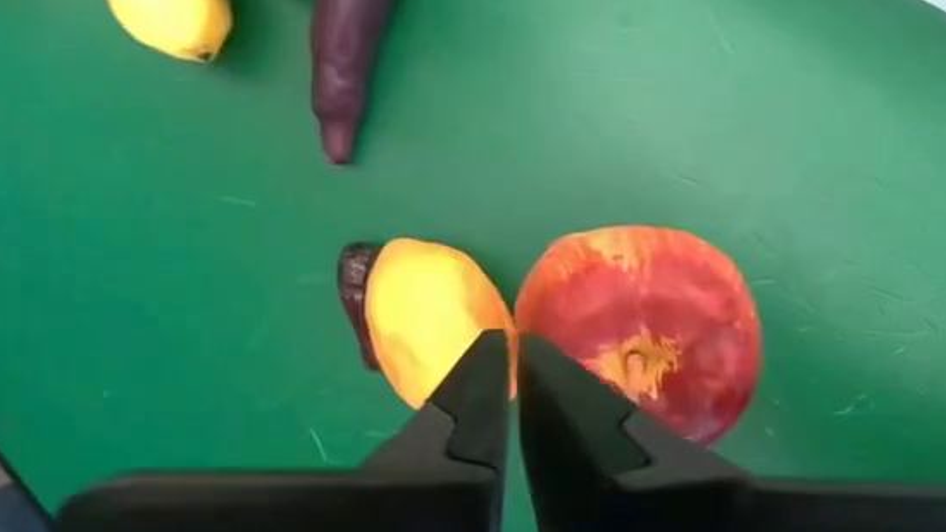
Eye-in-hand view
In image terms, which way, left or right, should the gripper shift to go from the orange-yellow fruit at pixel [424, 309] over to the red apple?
right

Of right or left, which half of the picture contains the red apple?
right

